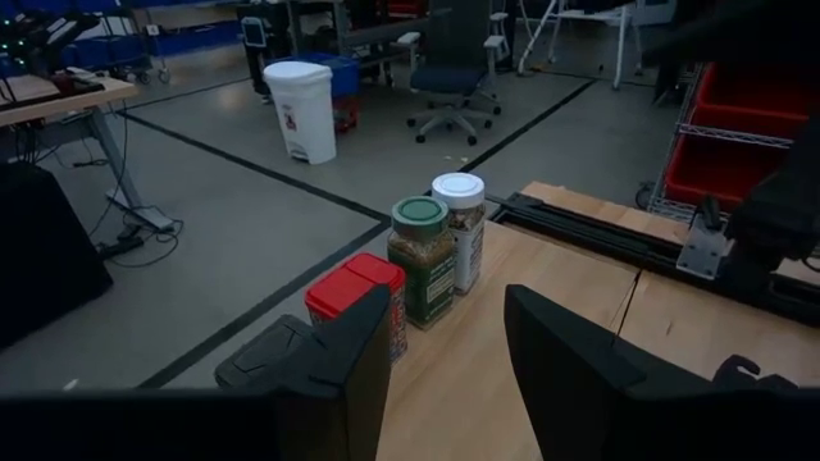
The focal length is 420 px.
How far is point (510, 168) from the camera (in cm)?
277.0
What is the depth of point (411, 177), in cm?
270.8
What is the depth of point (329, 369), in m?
0.06
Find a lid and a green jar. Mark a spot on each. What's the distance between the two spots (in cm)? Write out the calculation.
Lid: at (456, 186), depth ≈ 35.0 cm
Green jar: at (419, 242), depth ≈ 31.4 cm
Offset across the image ≈ 5.7 cm
Depth offset = 35.0 − 31.4 = 3.6 cm
Straight-line distance = √(offset across the image² + depth offset²) = √(5.7² + 3.6²) = 6.7 cm
